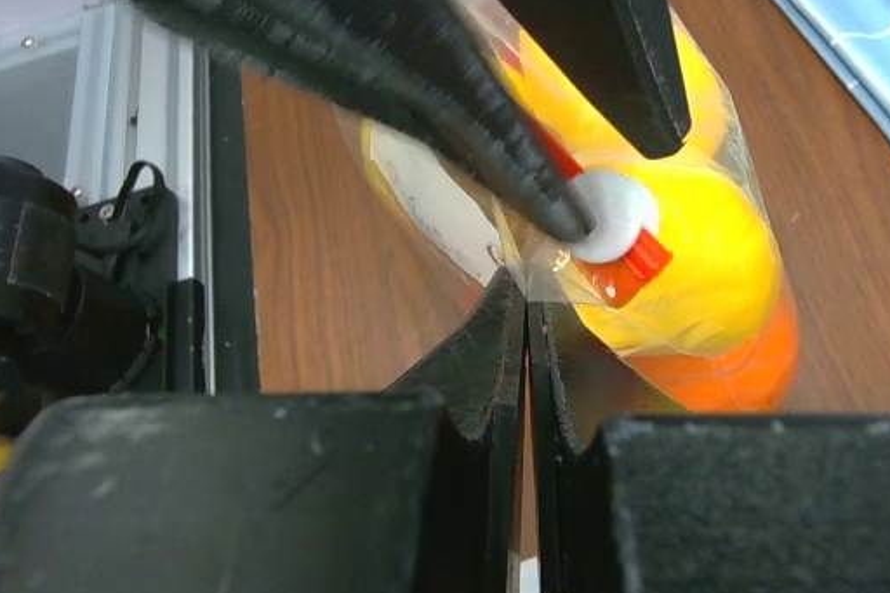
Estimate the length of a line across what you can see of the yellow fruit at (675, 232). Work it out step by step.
Physical span ≈ 5.5 cm
Edge pixels: (675, 166), (675, 352)
Apparent span = 352 - 166 = 186 px
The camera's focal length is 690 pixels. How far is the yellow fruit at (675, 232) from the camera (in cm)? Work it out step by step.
Depth = focal length * physical span / apparent span = 690 * 5.5 / 186 = 20.4 cm
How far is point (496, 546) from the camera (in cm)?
6.1
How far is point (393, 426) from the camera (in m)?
0.033
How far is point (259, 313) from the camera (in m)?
0.382
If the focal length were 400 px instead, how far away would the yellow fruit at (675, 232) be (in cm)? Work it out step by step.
Depth = focal length * physical span / apparent span = 400 * 5.5 / 186 = 11.8 cm
